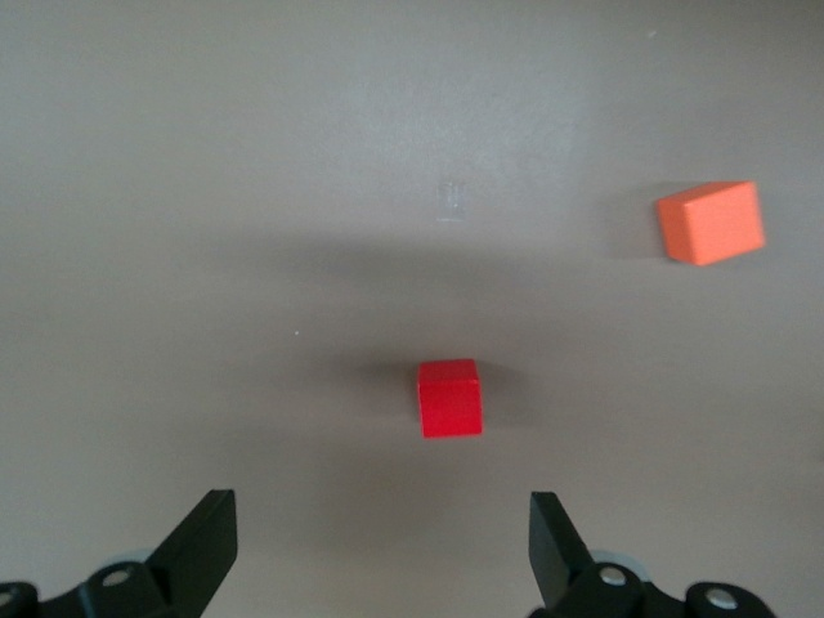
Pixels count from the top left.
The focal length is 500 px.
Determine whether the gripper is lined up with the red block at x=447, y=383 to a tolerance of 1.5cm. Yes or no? no
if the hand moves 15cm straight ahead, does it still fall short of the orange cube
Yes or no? yes
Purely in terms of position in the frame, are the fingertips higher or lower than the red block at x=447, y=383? lower
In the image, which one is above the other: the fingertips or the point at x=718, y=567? the fingertips
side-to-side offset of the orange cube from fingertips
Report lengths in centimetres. 22.3 right
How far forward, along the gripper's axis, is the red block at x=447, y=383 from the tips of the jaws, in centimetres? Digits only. 23.5
